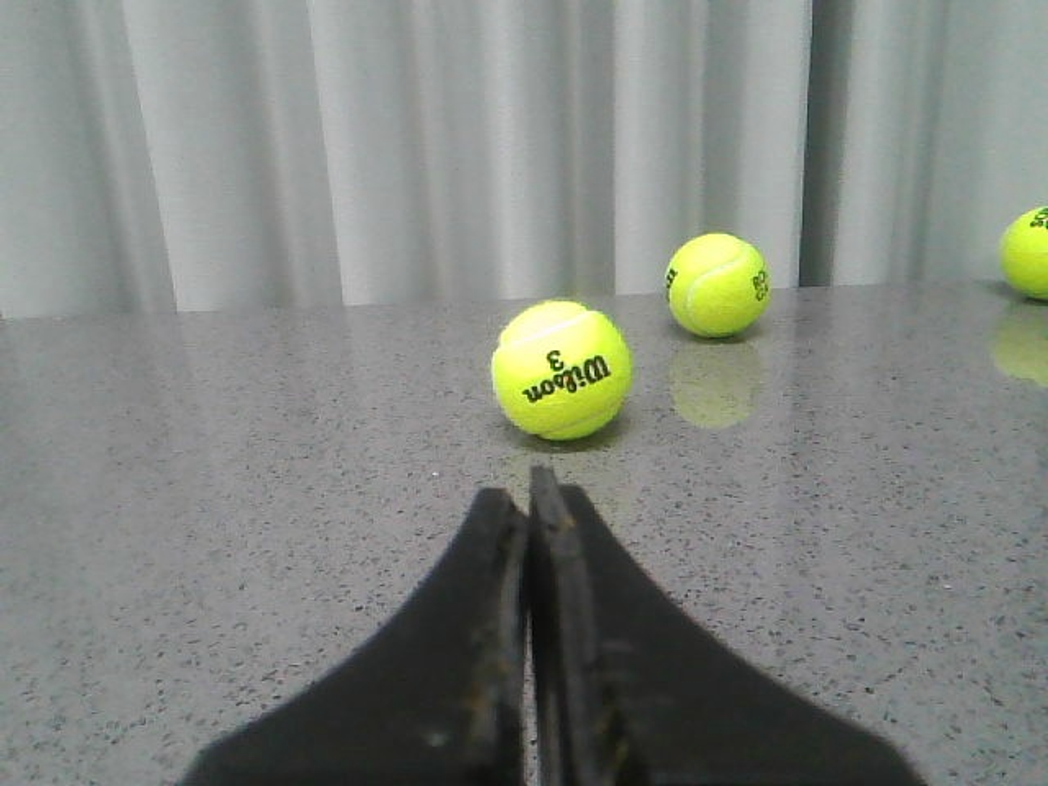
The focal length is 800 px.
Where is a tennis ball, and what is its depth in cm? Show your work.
Location: (562, 367)
Edges: (492, 370), (631, 370)
Apparent size = 631 - 492 = 139 px
Physical size ~ 6.6 cm
Distance from the camera = focal length * physical size / apparent size = 800 * 6.6 / 139 = 38.0 cm
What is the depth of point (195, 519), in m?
0.344
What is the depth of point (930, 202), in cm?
66.6
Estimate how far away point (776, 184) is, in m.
0.634
